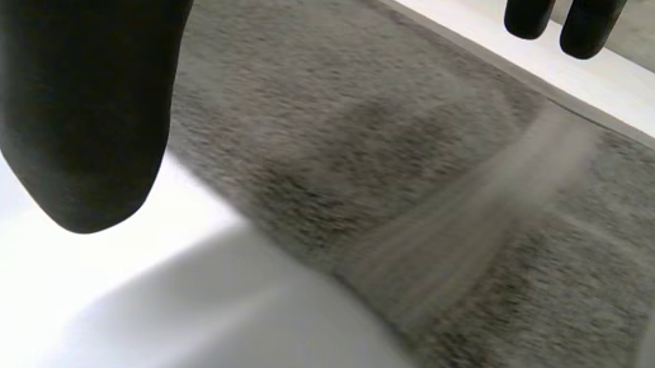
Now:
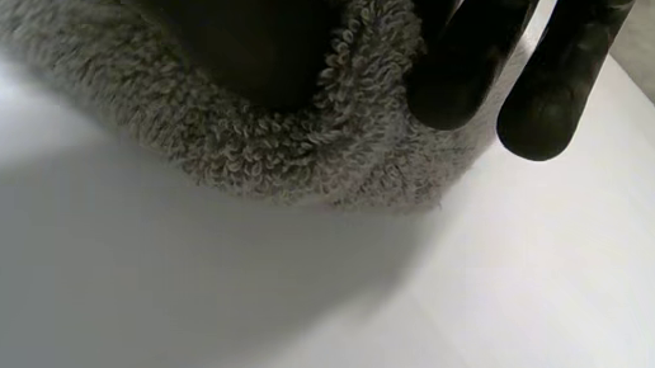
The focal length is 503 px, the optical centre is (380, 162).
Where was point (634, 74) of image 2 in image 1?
[654, 67]
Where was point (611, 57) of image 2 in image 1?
[625, 59]
